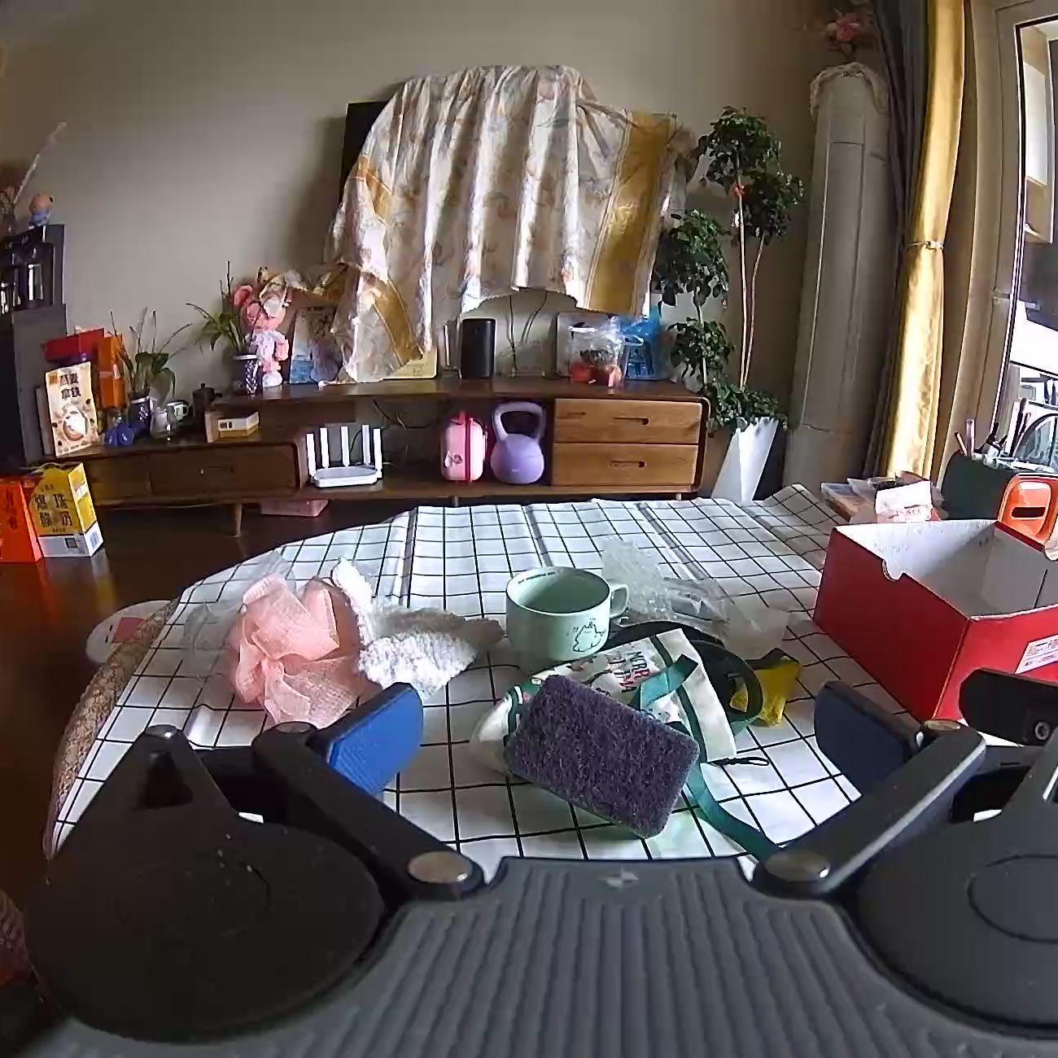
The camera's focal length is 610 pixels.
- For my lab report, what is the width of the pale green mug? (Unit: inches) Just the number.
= 3.4
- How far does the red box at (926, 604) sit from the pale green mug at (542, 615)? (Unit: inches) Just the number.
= 12.2
